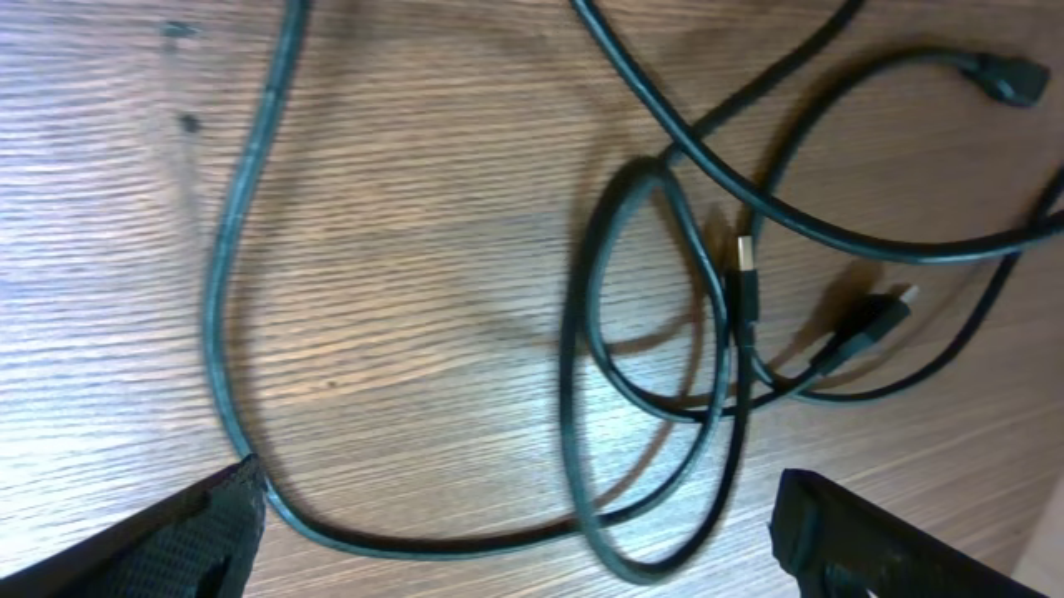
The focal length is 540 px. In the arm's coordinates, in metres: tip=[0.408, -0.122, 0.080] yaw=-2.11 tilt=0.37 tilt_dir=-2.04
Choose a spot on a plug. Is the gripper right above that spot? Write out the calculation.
Plug: pixel (1009, 77)
Spot straight below the gripper: (426, 306)
Gap right in the image ≈ 0.229 m
Gap up in the image ≈ 0.068 m
Image right, in the arm's axes = (cos(yaw), sin(yaw)) = (cos(-2.11), sin(-2.11)) = (-0.513, -0.858)
Image up, in the arm's axes = (-sin(yaw), cos(yaw)) = (0.858, -0.513)
Move = gap right × image right + gap up × image up = 0.229 × (-0.513, -0.858) + 0.068 × (0.858, -0.513) = (-0.059, -0.231) m
Target = tip + move = (0.408, -0.122) + (-0.059, -0.231) = (0.349, -0.353) m
Length of the move = √((-0.059)² + (-0.231)²) = 0.238 m
Lined up (within 0.02 m)? 0.238 ≥ 0.02, so no
